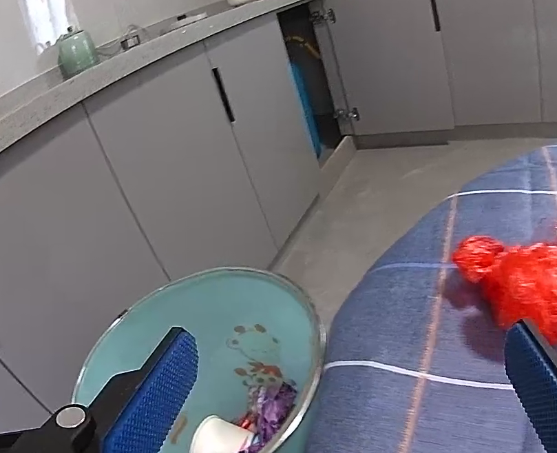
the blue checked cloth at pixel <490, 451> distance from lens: 164 mm.
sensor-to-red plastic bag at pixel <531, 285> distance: 188 mm.
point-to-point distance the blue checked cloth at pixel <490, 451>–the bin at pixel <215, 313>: 304 mm.
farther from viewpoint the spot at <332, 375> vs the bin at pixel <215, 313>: The bin at pixel <215, 313>.
